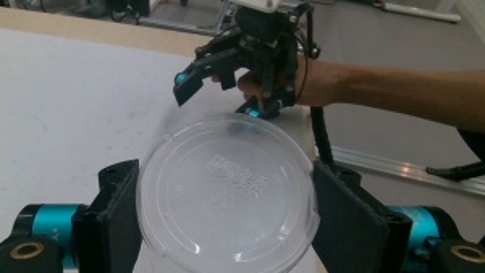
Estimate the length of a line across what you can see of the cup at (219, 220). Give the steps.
Actual size ≈ 5.0 cm
Endpoints: (141, 230), (317, 209)
Size in pixels = √((317 - 141)² + (230 - 209)²) = 177 px
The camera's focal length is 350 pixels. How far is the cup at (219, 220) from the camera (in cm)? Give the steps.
Distance = focal length · actual size / size in pixels = 350 · 5.0 / 177 = 9.9 cm
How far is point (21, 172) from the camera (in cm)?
36.2
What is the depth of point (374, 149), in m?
1.533
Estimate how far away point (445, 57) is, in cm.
209.5
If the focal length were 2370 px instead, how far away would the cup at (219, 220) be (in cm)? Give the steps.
Distance = focal length · actual size / size in pixels = 2370 · 5.0 / 177 = 66.9 cm
